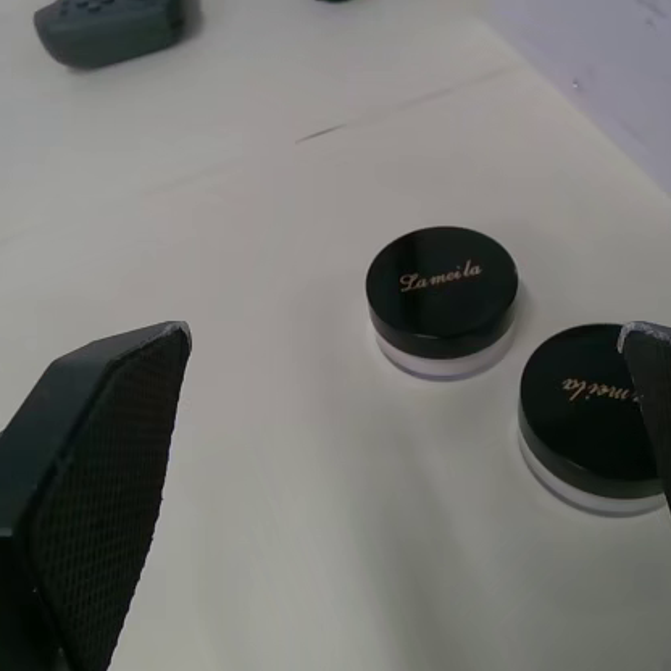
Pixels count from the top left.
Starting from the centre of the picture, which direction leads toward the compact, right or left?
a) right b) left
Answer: a
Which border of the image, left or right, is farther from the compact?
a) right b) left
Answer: b
